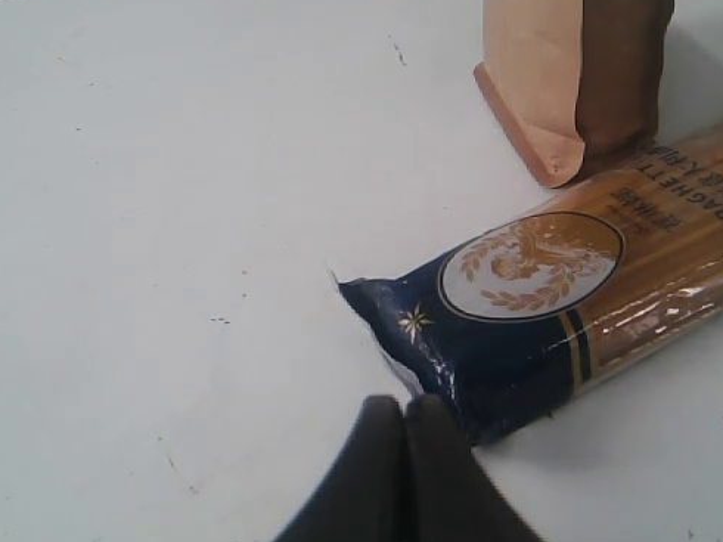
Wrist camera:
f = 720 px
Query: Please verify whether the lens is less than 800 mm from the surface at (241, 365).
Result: Yes
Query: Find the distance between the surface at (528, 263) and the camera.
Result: Estimated at 28.6 cm.
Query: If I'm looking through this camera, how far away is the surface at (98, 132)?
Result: Somewhere near 49.1 cm.
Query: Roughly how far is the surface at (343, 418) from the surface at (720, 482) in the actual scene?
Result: They're about 13.8 cm apart.
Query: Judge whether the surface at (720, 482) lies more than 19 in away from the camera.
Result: No
